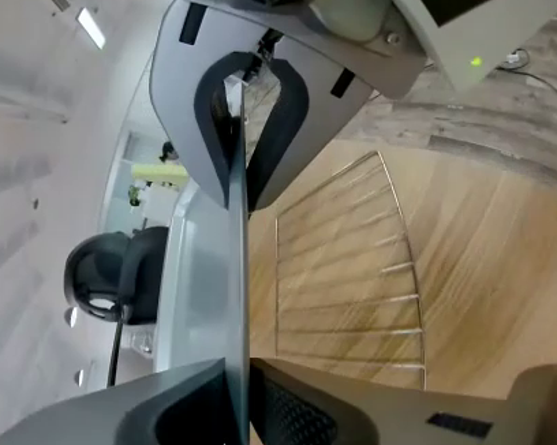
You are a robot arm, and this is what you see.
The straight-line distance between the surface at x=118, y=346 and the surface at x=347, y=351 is 77.6 cm.
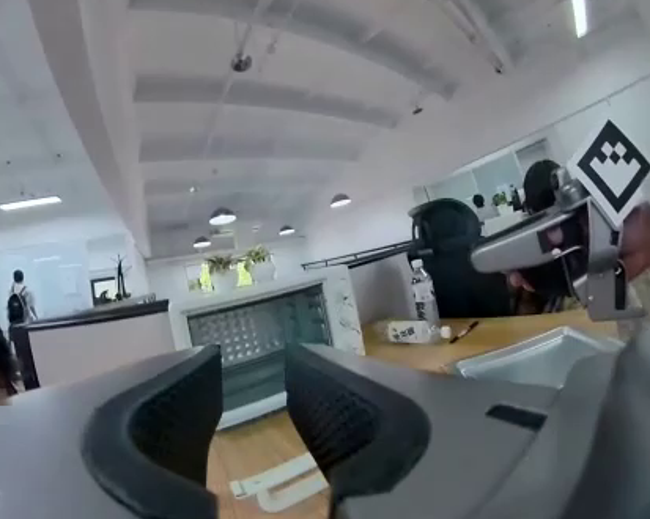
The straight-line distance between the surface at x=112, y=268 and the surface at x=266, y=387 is 473.4 cm.
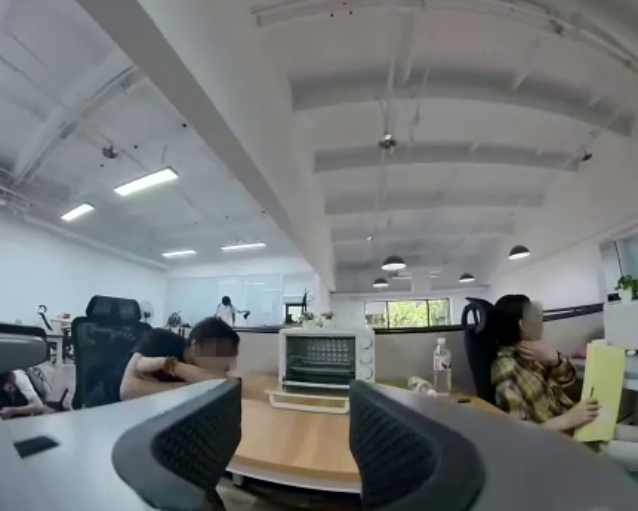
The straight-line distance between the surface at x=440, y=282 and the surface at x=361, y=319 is 258.5 cm.
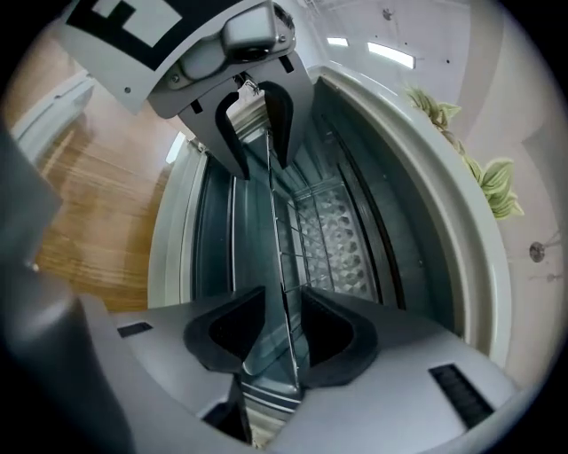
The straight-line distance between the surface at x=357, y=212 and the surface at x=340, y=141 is 14.1 cm.
